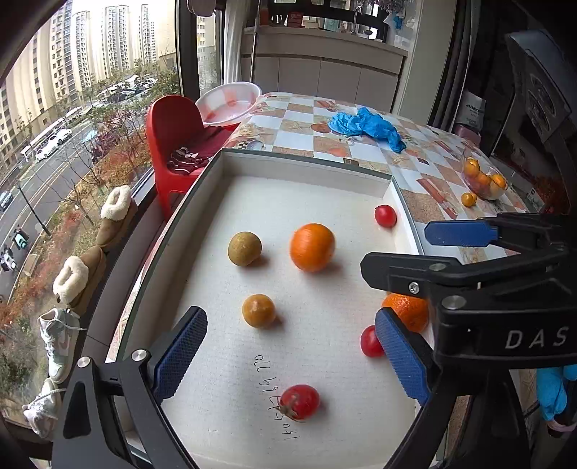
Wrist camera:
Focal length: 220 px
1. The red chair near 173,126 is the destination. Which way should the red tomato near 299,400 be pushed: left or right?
left
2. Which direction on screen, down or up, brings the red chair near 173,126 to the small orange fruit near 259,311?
down
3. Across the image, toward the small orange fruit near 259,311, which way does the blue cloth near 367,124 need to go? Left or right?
left
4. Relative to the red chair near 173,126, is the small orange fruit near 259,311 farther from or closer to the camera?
closer
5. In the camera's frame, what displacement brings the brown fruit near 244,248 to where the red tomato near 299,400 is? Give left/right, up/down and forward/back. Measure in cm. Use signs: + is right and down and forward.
3.9, 8.3, -6.1
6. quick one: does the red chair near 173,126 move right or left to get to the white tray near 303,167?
right
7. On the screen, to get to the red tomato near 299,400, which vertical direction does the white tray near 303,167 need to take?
down
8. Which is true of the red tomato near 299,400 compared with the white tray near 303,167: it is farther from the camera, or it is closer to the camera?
closer
